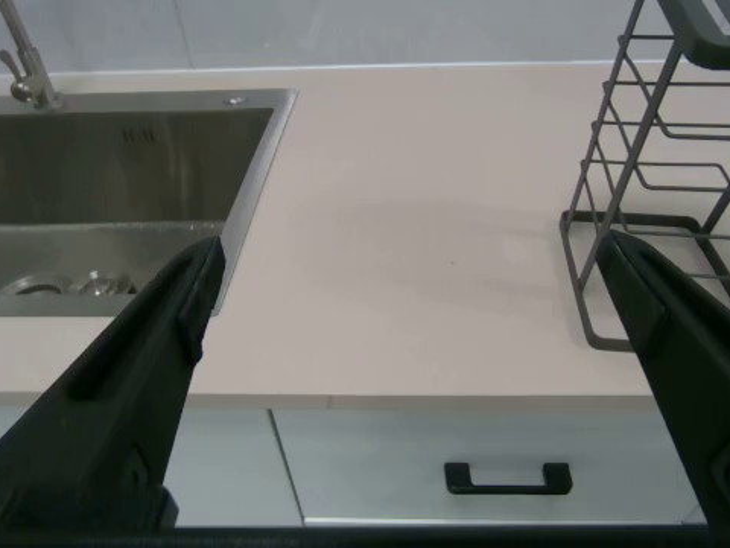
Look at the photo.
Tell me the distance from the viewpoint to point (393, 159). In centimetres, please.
54.4
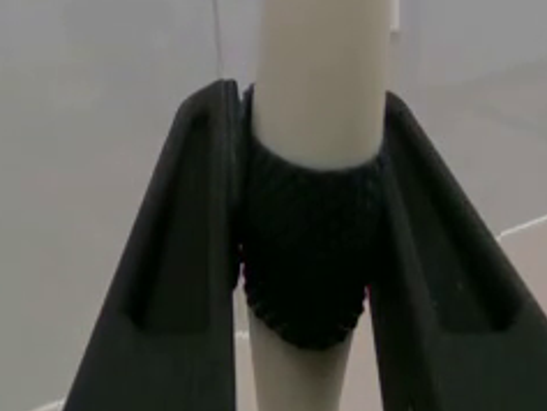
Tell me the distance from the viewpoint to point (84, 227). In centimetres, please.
54.0
